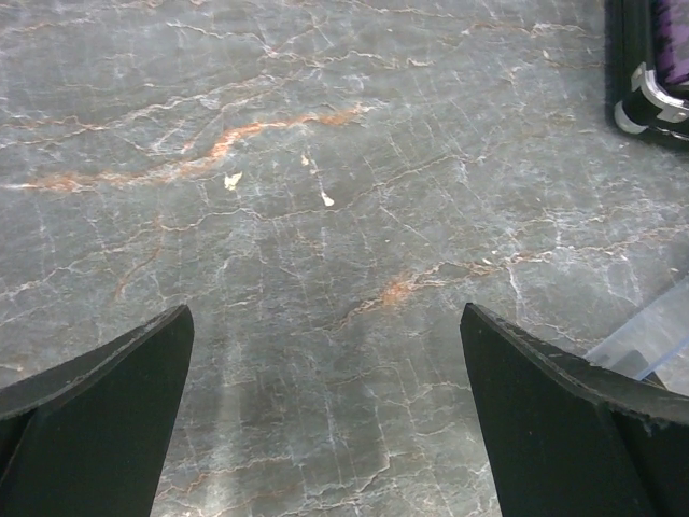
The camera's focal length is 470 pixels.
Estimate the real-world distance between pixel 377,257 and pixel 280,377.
73 mm

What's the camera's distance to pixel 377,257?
227 mm

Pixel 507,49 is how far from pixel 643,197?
121 mm

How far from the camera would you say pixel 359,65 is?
269 mm

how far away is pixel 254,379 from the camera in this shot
198 mm

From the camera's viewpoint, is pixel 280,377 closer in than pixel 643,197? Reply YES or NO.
YES

